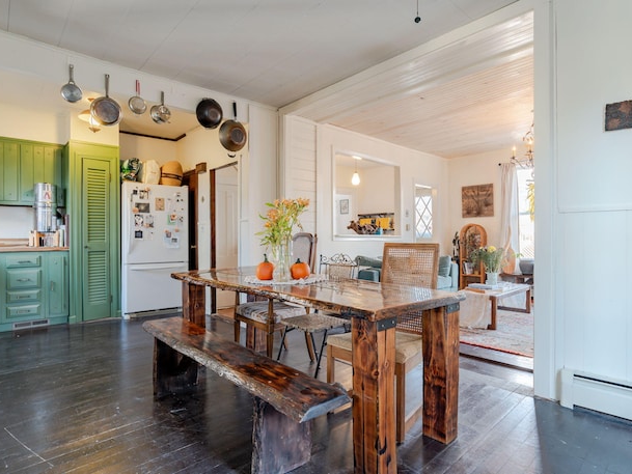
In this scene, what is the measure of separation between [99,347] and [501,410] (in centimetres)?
342

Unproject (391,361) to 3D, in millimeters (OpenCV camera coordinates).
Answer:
(315, 517, 1517)

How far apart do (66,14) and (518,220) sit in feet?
22.7

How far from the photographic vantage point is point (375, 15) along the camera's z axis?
266cm

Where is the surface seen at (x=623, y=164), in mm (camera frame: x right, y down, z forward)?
(1781, -421, 2106)

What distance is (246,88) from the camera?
3980 millimetres

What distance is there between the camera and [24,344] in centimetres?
358

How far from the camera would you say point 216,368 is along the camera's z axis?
1.77m

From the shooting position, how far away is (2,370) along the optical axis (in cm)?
287

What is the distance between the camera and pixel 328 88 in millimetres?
3954

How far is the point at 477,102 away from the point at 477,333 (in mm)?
2652

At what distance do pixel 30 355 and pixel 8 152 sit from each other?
2.59 m

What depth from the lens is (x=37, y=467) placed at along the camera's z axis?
5.46 feet

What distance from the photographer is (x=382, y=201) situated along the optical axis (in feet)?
27.1

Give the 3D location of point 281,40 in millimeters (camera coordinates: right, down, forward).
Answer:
(-281, -1617, 3014)

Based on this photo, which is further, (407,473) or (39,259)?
(39,259)

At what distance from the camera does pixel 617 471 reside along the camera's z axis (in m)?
1.61

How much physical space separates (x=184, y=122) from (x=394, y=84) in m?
3.08

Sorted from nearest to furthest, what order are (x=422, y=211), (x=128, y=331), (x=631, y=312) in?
1. (x=631, y=312)
2. (x=128, y=331)
3. (x=422, y=211)

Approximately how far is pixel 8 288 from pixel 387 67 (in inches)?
184

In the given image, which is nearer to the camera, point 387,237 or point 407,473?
point 407,473

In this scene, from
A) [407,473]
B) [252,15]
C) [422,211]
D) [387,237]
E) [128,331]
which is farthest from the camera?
[422,211]

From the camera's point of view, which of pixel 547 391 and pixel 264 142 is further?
pixel 264 142
